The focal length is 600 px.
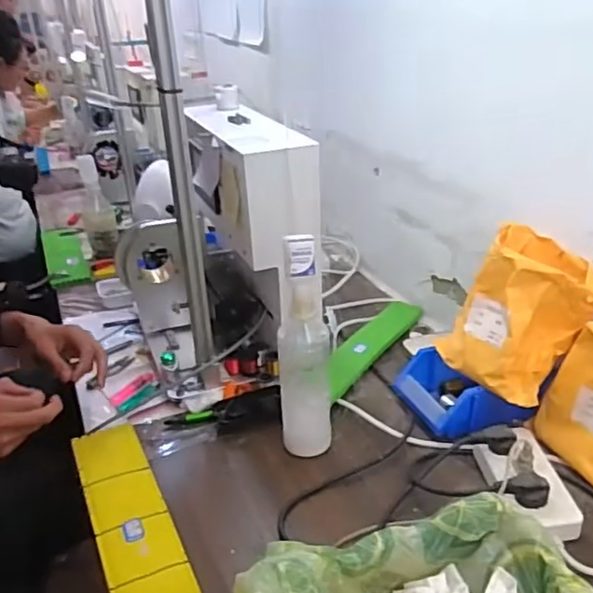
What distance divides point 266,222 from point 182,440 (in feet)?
1.00

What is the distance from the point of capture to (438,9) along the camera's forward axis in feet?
2.99

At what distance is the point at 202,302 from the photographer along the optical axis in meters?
0.81

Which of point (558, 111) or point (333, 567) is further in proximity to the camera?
point (558, 111)

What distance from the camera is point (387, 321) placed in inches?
40.16

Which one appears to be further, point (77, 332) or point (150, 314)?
point (150, 314)

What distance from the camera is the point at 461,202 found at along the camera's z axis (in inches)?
36.19

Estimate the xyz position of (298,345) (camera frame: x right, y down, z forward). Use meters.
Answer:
(0.002, 0.058, 0.682)

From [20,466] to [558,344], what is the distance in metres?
0.77

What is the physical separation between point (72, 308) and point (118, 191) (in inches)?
18.11

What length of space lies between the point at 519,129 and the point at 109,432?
667 mm

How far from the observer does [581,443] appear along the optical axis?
0.69 metres

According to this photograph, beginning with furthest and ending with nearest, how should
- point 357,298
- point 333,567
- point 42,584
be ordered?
point 357,298 → point 42,584 → point 333,567

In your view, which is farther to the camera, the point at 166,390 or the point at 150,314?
the point at 150,314

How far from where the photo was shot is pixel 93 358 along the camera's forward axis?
81.2 centimetres

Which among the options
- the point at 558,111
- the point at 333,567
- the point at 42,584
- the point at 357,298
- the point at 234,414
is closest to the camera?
the point at 333,567

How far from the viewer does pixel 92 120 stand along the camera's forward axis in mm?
2338

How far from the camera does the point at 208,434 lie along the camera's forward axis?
0.79m

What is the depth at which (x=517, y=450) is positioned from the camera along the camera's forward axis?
652mm

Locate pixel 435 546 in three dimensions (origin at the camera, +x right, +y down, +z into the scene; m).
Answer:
(0.121, 0.218, 0.495)

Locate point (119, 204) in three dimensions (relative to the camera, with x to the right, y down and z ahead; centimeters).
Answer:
(-44.1, -21.9, 155.4)

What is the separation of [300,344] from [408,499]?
21.7cm

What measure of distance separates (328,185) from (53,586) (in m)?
0.91
